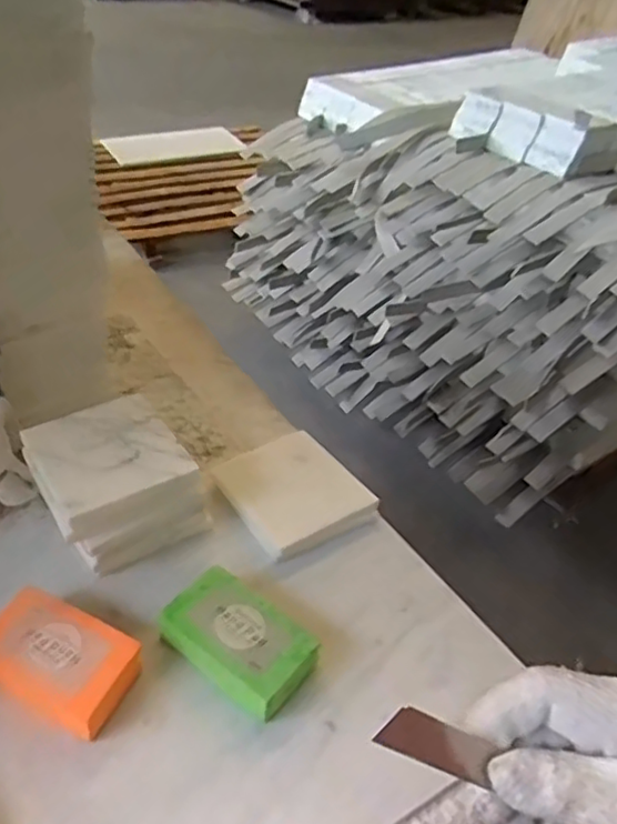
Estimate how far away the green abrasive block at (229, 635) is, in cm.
47.1
